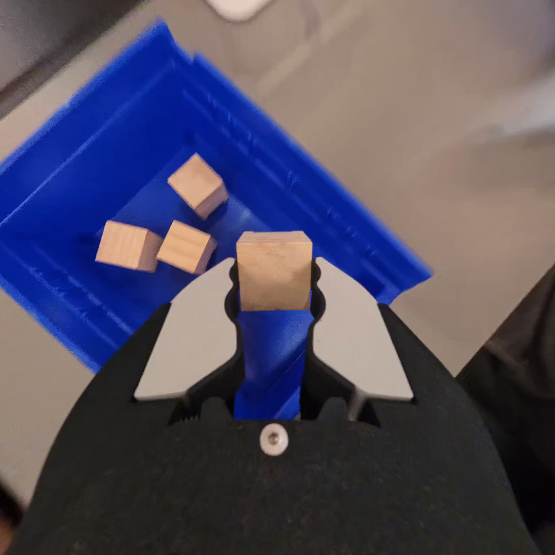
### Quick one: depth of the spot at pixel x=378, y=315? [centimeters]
Close to 8.6 cm.

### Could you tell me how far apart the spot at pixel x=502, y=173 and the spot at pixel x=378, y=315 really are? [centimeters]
Around 35.9 cm, point to point.

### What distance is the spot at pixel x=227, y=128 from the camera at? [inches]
It's about 8.5 in away.

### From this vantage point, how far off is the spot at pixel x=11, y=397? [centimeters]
Its depth is about 24.4 cm.

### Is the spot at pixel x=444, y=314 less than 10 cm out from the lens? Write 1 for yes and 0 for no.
0

